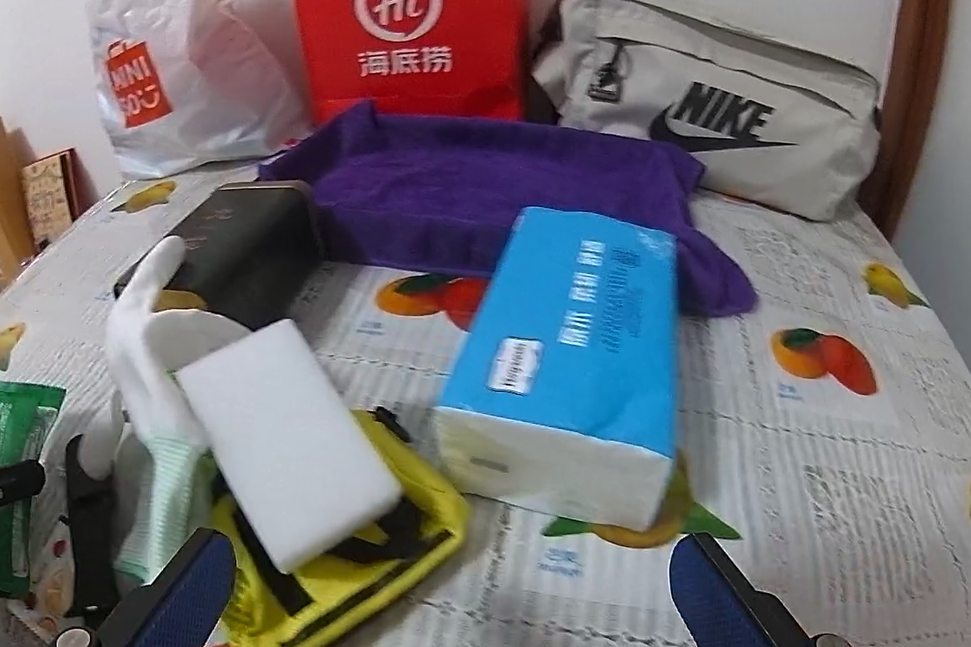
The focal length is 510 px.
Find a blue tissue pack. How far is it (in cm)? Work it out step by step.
Position in the image: (569, 354)
Edges: (464, 337), (679, 391)
Span in the image = √((679 - 464)² + (391 - 337)²) = 222 px
Real span ≈ 8.6 cm
Distance = focal length × real span / span in the image = 510 × 8.6 / 222 = 19.8 cm
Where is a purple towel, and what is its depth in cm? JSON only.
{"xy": [494, 196], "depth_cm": 39.3}
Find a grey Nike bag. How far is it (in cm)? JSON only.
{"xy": [719, 112], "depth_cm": 36.4}
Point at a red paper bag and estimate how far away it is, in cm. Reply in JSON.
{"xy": [410, 4], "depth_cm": 39.0}
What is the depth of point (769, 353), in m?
0.267
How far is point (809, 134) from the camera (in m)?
0.346
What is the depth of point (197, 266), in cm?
24.1
